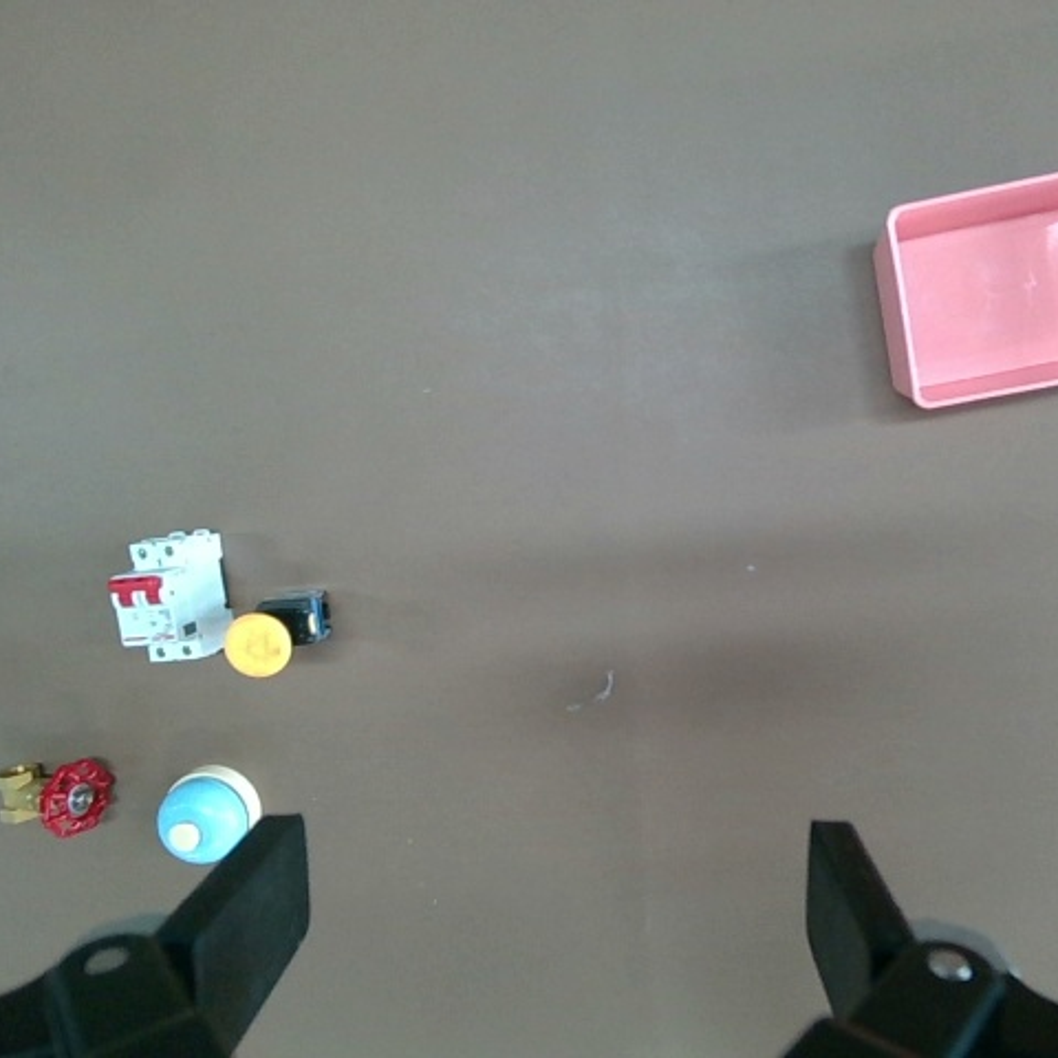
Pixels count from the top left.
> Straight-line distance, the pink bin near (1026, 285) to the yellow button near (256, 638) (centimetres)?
50.5 cm
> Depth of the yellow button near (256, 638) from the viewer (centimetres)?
49.7 cm
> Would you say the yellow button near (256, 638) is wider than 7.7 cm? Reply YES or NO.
NO
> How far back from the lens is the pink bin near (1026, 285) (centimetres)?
51.4 cm
